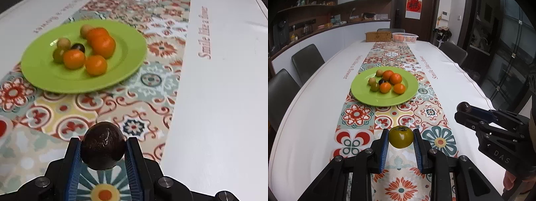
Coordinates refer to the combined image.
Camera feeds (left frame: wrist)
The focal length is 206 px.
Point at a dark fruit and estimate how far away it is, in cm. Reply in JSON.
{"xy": [103, 149], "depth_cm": 10.9}
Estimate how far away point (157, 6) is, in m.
0.52
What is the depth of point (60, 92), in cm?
27.5
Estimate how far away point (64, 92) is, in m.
0.28
